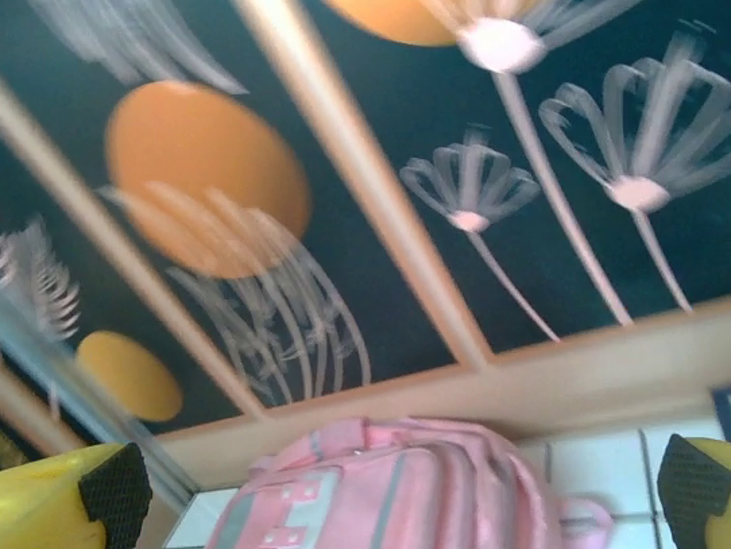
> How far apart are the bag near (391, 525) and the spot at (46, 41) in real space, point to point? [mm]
591 millimetres
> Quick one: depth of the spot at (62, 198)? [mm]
652 millimetres
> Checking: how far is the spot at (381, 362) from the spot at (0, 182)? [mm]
514 millimetres
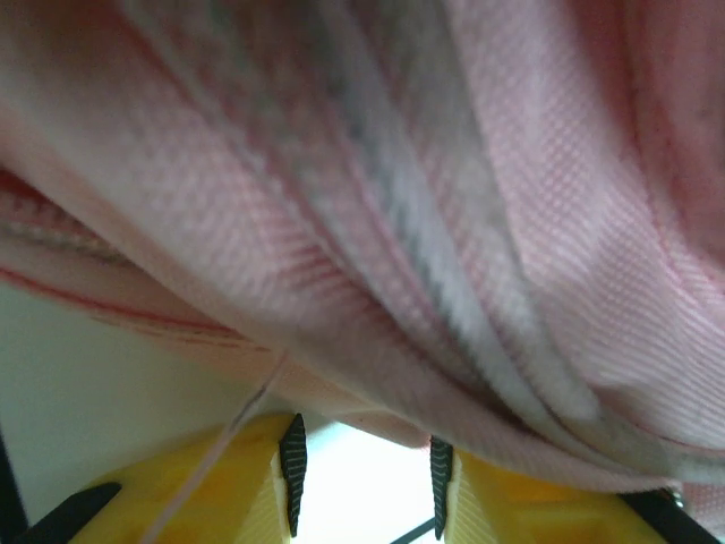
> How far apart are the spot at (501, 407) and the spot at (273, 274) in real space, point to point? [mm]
45 millimetres
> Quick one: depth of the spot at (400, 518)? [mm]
117 millimetres
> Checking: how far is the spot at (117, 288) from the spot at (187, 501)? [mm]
34 millimetres
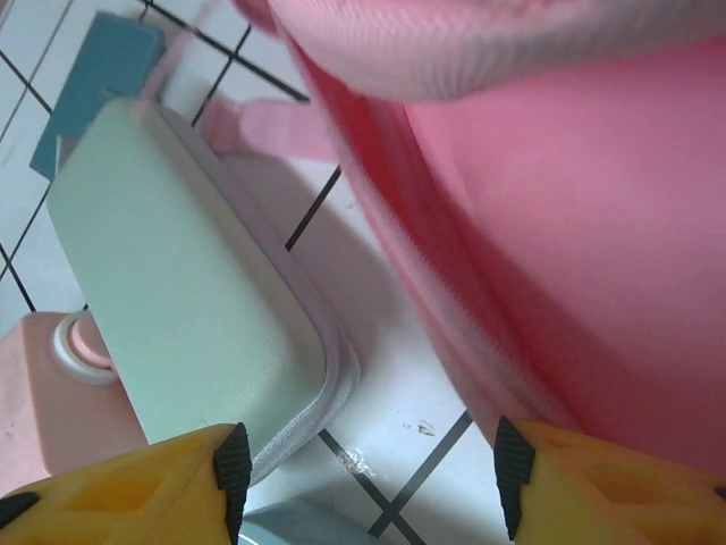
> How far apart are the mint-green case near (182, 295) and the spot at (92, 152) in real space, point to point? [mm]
92 millimetres
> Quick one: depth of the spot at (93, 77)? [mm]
259 millimetres
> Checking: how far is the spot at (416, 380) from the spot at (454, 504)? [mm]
40 millimetres
